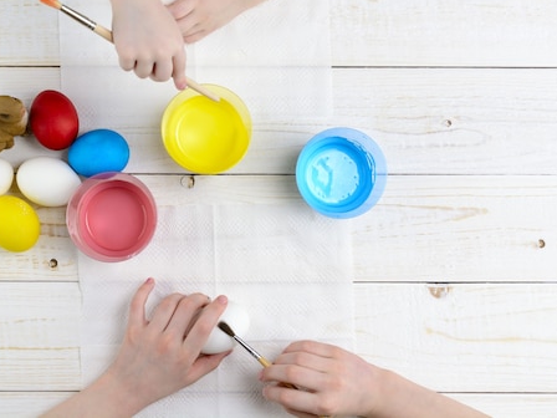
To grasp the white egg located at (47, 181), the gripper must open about 4.4 cm.
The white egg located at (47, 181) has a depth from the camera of 104.5 cm.
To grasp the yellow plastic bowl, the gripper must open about 8.0 cm.
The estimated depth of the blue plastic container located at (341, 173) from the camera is 107.5 cm.
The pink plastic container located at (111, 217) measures 8.0 cm across.
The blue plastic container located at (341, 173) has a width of 8.3 cm.
